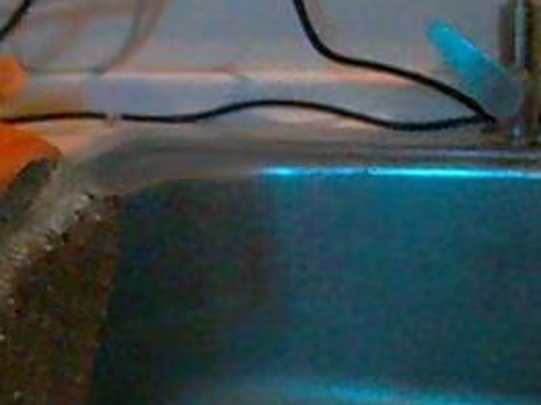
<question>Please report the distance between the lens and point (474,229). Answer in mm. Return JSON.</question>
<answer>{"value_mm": 480}</answer>
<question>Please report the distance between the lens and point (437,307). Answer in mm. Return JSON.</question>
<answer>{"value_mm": 497}</answer>
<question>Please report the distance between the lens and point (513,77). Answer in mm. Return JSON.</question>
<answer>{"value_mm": 469}</answer>
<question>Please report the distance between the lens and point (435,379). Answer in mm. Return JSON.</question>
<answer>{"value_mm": 507}</answer>
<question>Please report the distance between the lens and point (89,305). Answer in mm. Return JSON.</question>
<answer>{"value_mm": 90}</answer>
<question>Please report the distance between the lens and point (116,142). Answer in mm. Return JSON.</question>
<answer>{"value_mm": 561}</answer>
